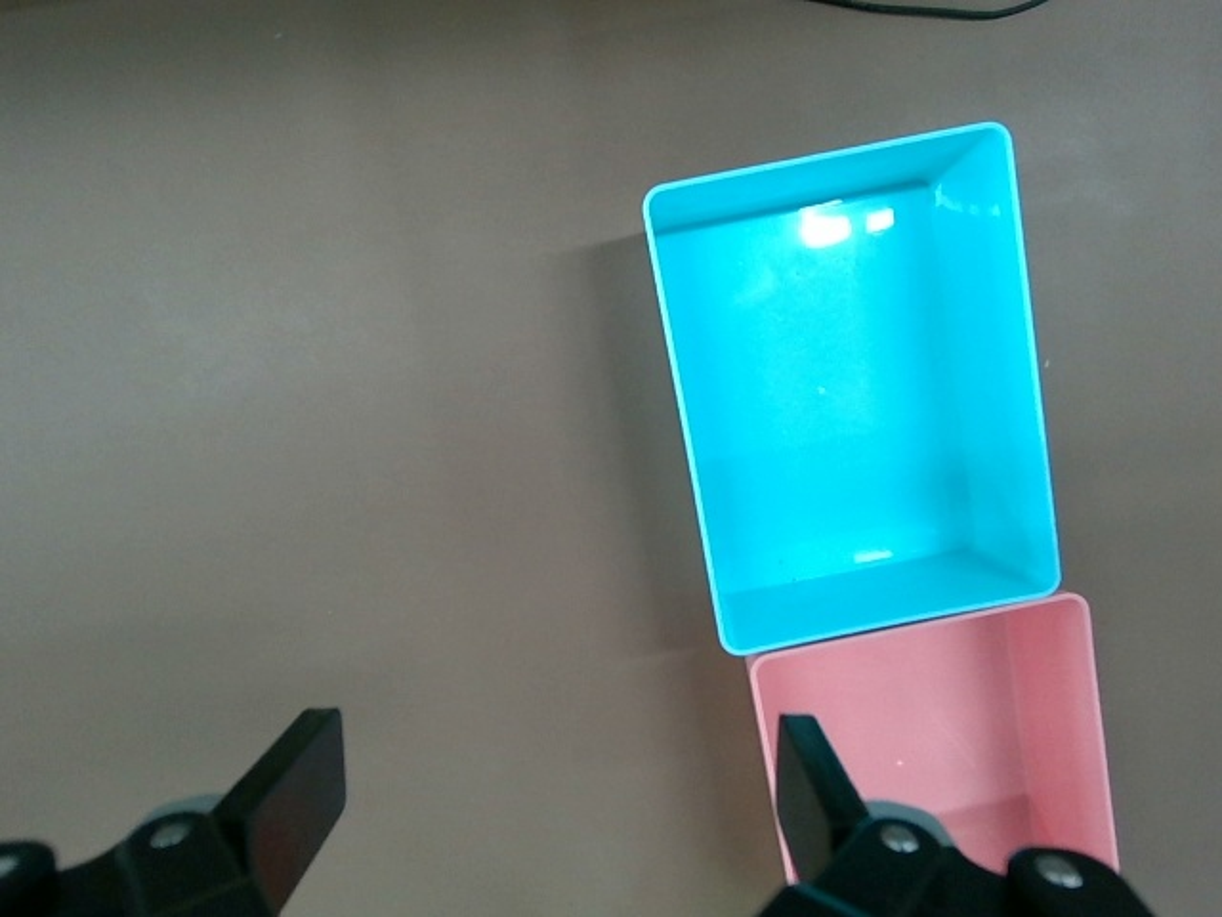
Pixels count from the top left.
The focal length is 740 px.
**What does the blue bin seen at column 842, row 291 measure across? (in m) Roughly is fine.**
0.25 m

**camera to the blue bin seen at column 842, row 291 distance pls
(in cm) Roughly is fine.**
58 cm from the camera.

